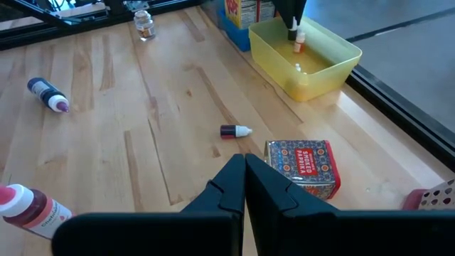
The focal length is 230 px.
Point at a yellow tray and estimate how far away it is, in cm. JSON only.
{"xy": [307, 84], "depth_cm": 35.9}
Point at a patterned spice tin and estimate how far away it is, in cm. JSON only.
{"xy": [301, 158], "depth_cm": 28.1}
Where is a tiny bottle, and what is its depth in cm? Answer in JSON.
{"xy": [30, 210], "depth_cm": 22.4}
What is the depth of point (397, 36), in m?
1.991
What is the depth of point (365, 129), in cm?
36.0
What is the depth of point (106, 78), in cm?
48.1
